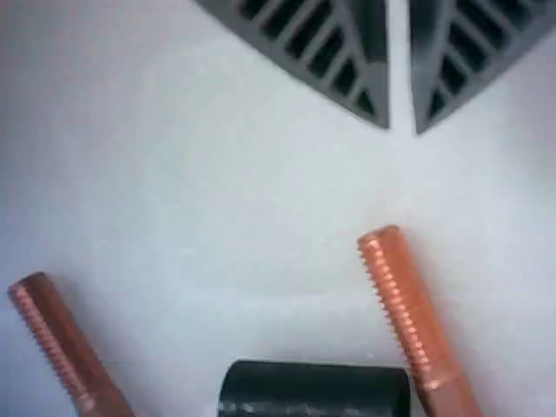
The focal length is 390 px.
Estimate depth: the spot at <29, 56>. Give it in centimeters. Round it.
15 centimeters
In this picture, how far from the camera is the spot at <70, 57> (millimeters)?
156 millimeters
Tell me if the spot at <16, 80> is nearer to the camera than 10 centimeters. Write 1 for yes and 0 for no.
0
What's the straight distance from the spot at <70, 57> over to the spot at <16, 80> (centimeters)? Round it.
2 centimeters
